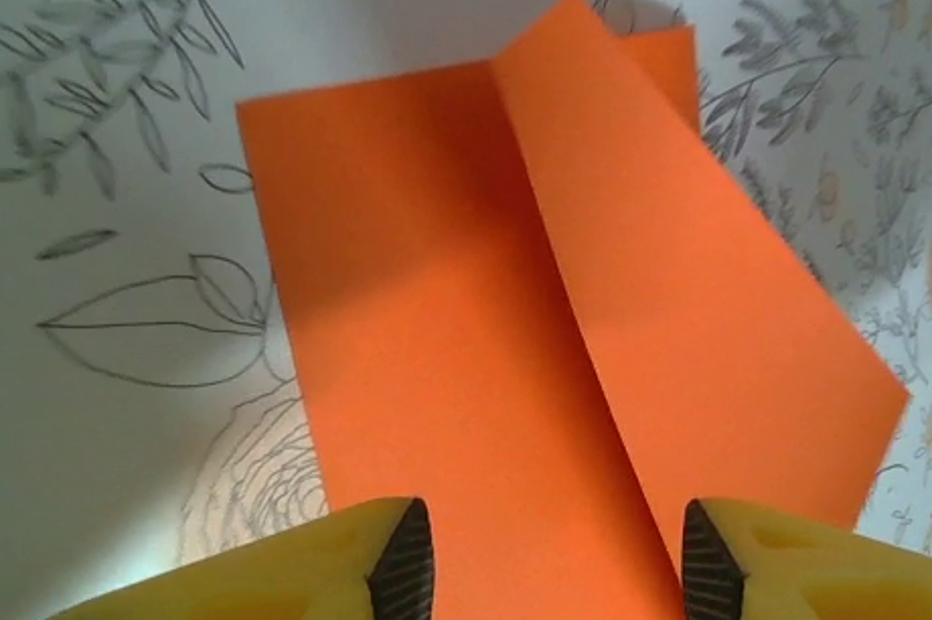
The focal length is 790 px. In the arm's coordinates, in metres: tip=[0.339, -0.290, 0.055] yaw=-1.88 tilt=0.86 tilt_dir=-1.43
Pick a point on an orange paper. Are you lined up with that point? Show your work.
Orange paper: at (558, 339)
Going straight down, the gripper lands at: (378, 454)
Error right in the picture ~ 0.038 m
Error up in the picture ~ 0.011 m
Picture right, in the arm's axes = (cos(yaw), sin(yaw)) = (cos(-1.88), sin(-1.88)) = (-0.304, -0.953)
Picture up, in the arm's axes = (-sin(yaw), cos(yaw)) = (0.953, -0.304)
Move = error right * picture right + error up * picture up = 0.038 * (-0.304, -0.953) + 0.011 * (0.953, -0.304) = (-0.001, -0.040) m
Target = tip + move = (0.339, -0.290) + (-0.001, -0.040) = (0.338, -0.330) m
Length of the move = sqrt((-0.001)**2 + (-0.040)**2) = 0.040 m
Lined up (within 0.02 m)? 0.040 >= 0.02, so no
